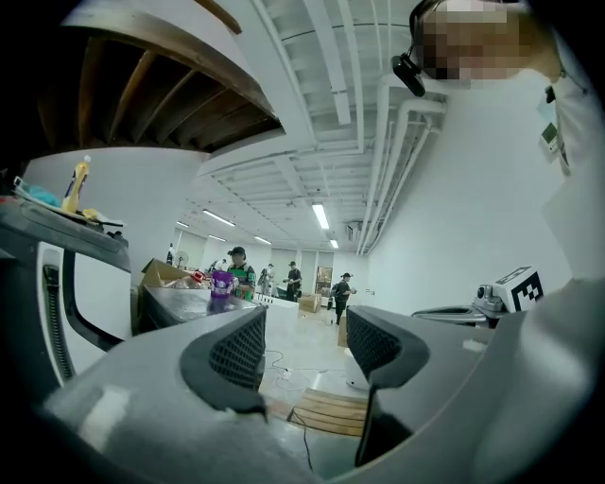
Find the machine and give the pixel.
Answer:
(57, 292)

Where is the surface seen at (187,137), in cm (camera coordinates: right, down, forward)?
(-125.9, -110.8, 108.9)

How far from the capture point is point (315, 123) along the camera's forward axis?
48.90 inches

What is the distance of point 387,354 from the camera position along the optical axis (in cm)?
4.8

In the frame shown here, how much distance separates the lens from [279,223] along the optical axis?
4.455m

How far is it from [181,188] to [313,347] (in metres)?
3.427

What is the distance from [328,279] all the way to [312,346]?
9.135 ft

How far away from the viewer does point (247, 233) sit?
5.211 metres

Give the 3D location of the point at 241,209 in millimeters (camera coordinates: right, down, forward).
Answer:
(-1707, -831, 3674)

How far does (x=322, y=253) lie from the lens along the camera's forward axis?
5321mm

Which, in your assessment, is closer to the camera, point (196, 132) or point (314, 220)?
point (196, 132)

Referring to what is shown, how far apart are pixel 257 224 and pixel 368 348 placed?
493.4 centimetres

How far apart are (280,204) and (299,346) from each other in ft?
10.048

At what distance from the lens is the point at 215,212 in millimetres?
4073

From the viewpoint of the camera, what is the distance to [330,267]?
513.8cm

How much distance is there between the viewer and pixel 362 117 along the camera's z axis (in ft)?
2.905

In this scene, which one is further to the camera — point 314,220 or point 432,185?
point 314,220

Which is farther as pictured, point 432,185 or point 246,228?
point 246,228
